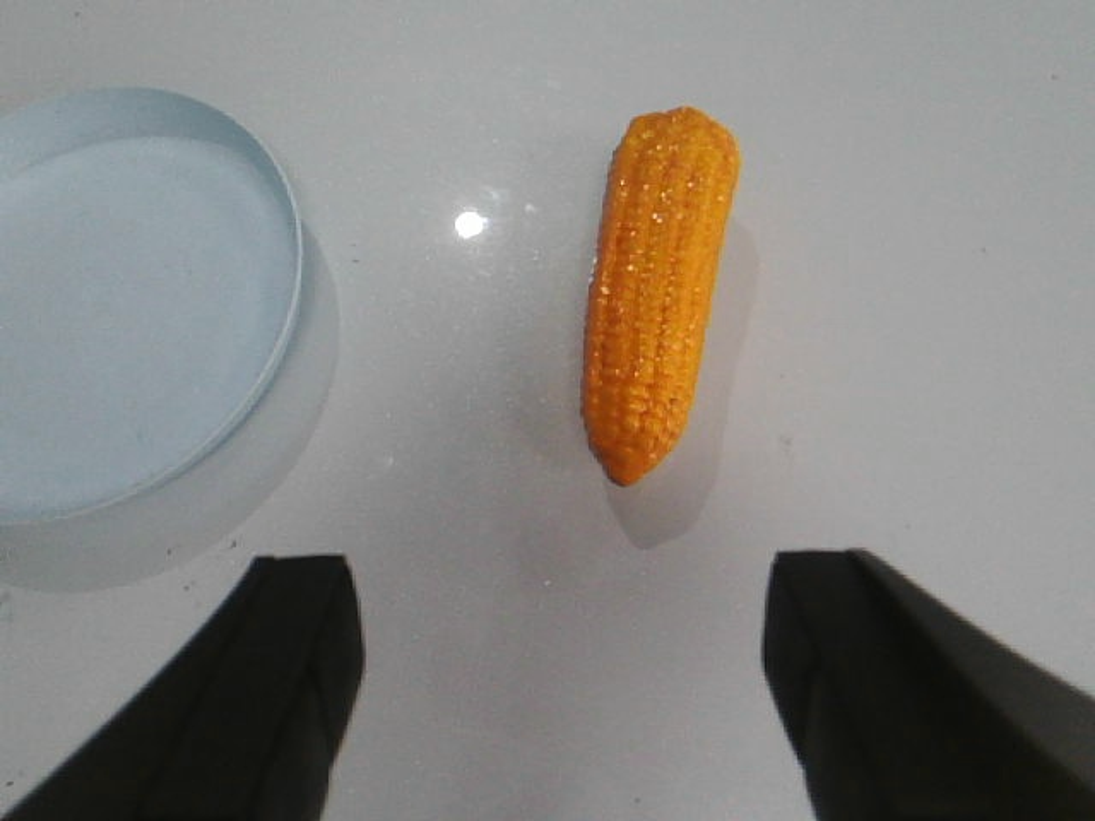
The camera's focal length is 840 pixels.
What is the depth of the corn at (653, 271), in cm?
29.8
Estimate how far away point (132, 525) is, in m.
0.31
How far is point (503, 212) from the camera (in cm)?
34.1
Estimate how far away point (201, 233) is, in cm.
35.0
